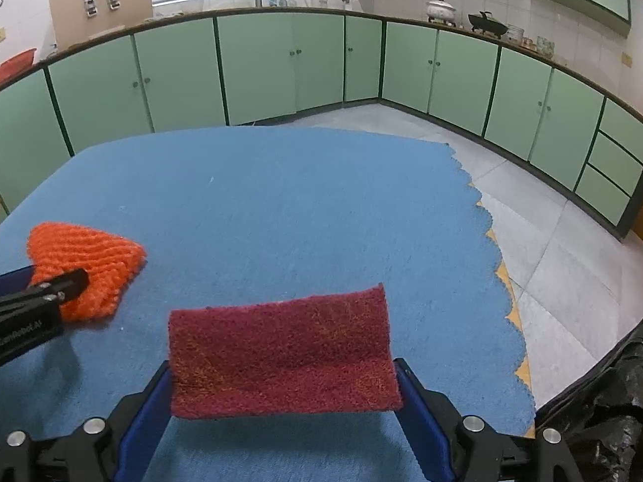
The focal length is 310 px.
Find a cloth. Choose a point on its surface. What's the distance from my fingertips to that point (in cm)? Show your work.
Where the fingertips would meet: at (286, 363), depth ≈ 12.9 cm
Cloth: at (314, 353), depth ≈ 10.3 cm
Forward = object depth − fingertip depth = 10.3 − 12.9 = -2.6 cm
Right of the fingertips ≈ 0.9 cm
Down from the fingertips ≈ -1.1 cm
Distance = √(forward² + right² + down²) = √((-2.6)² + 0.9² + (-1.1)²) = 3.0 cm
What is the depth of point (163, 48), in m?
1.078
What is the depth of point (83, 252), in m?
0.179
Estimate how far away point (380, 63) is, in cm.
186.6
